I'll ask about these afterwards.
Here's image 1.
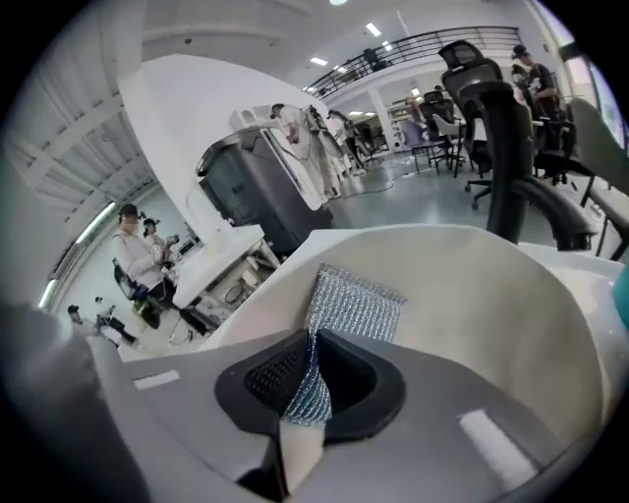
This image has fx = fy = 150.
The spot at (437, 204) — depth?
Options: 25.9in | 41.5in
41.5in
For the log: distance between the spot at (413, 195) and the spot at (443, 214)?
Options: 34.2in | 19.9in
19.9in
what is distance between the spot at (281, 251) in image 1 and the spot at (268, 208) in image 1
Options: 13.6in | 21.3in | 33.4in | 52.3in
13.6in
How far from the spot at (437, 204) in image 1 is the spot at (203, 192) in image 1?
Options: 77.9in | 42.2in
77.9in
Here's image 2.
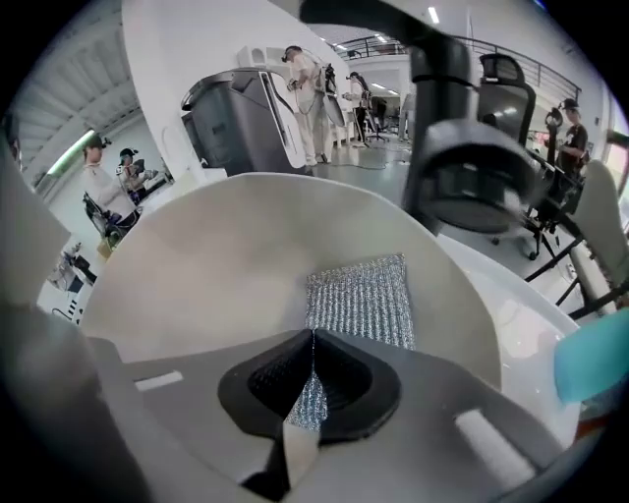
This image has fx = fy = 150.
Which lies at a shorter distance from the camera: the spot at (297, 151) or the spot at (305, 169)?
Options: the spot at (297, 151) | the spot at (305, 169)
the spot at (297, 151)
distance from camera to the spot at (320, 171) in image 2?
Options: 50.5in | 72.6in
72.6in
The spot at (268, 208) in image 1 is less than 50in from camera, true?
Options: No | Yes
Yes
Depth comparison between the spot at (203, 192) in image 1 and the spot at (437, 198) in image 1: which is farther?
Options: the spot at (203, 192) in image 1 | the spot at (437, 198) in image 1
the spot at (437, 198) in image 1
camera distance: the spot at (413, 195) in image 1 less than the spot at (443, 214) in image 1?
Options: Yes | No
No
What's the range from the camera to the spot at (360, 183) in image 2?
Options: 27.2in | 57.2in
57.2in
